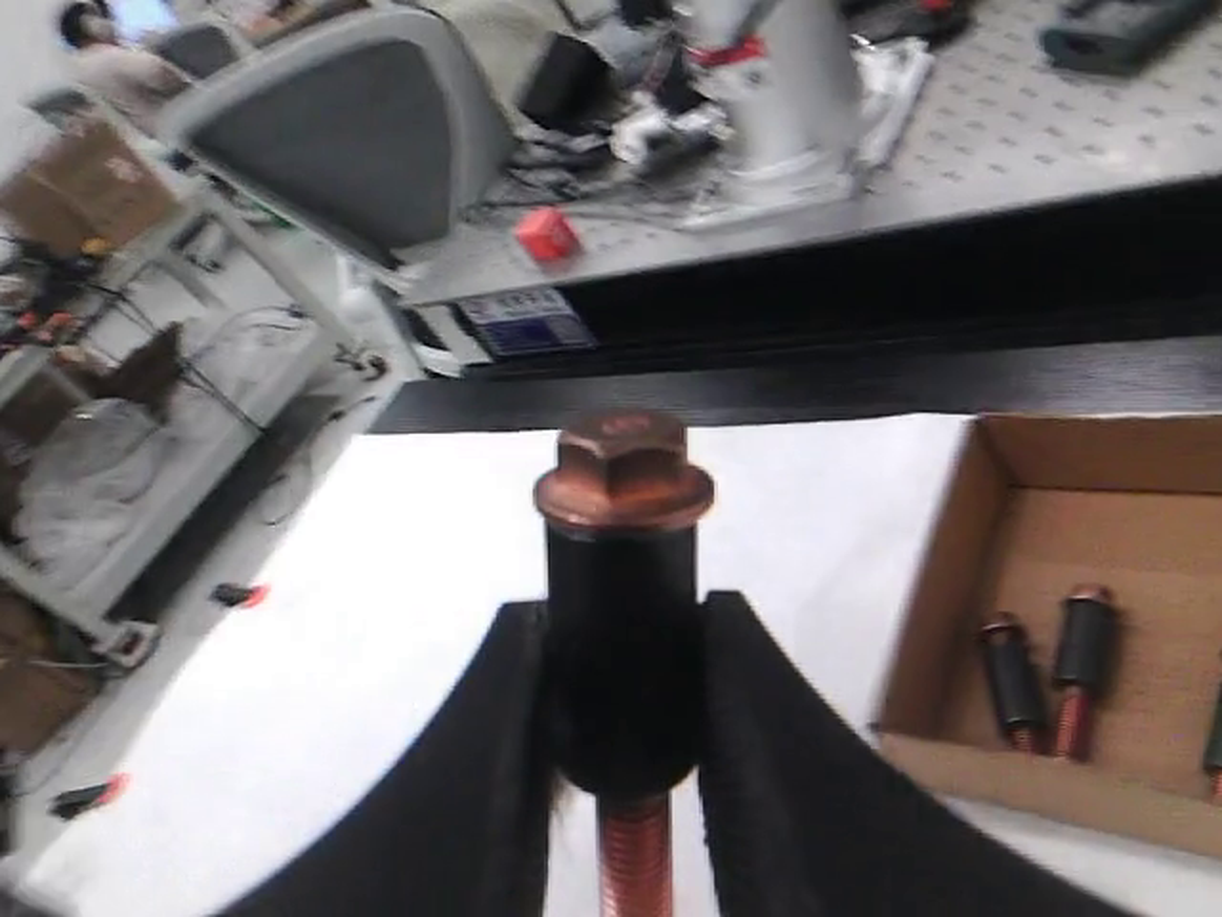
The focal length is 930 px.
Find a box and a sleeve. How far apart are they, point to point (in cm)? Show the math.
Box: pixel (953, 556), depth ≈ 39.6 cm
Sleeve: pixel (623, 640), depth ≈ 9.9 cm
Gap across the image ≈ 14.5 cm
Depth gap = 39.6 - 9.9 = 29.7 cm
Total distance = sqrt(gap across the image^2 + depth gap^2) = sqrt(14.5^2 + 29.7^2) = 33.1 cm
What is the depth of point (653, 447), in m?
0.097
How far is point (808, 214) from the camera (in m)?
0.621
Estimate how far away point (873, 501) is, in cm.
47.6
